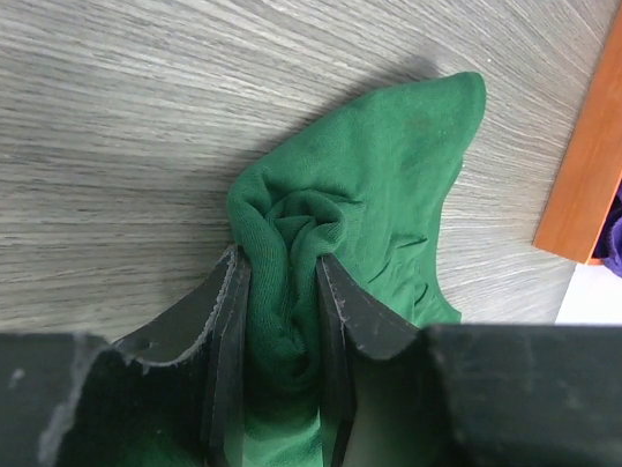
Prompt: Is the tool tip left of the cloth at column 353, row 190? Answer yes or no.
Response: Yes.

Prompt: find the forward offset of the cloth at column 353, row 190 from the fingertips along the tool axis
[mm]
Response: 48 mm.

